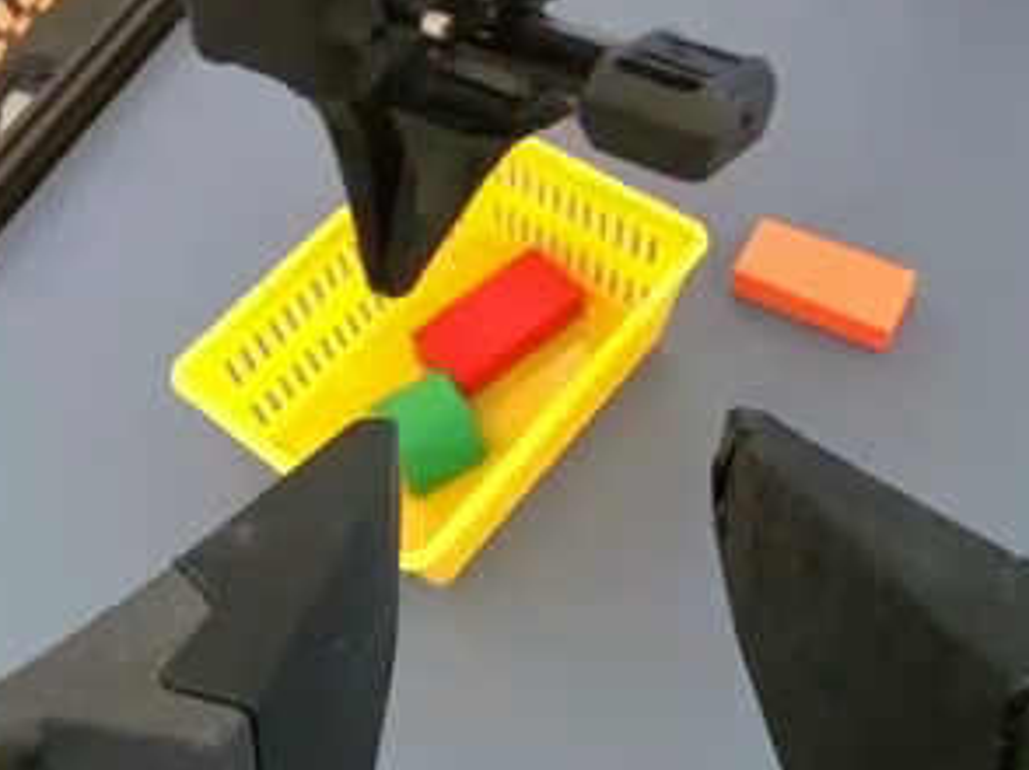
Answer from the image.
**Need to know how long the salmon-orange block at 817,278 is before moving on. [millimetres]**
about 62mm

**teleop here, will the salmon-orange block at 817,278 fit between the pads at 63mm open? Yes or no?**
yes

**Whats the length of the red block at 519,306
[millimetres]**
about 61mm

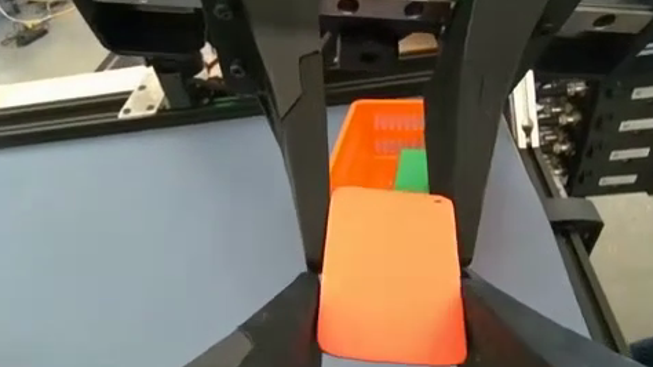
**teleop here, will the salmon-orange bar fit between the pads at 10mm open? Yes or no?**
no

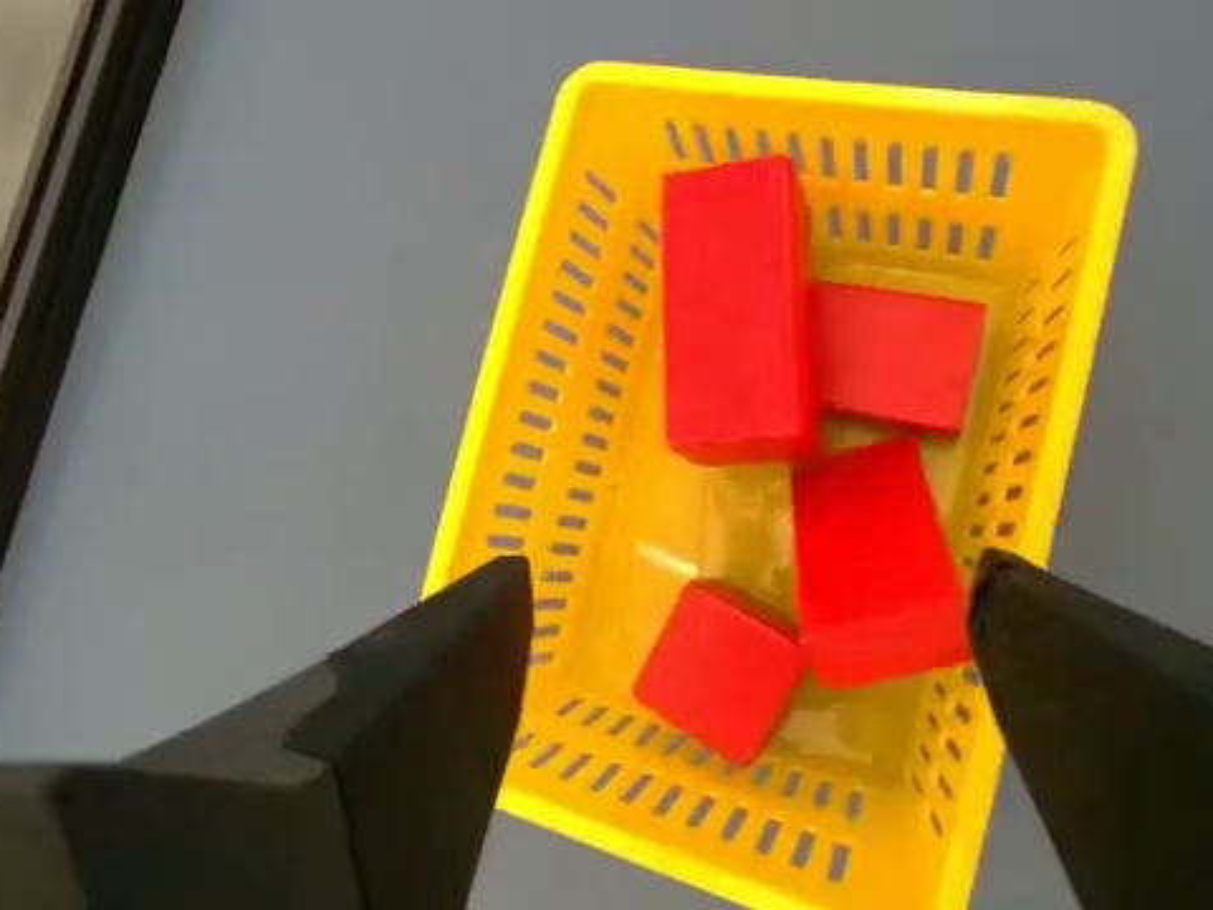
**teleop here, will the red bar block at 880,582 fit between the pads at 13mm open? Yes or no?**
no

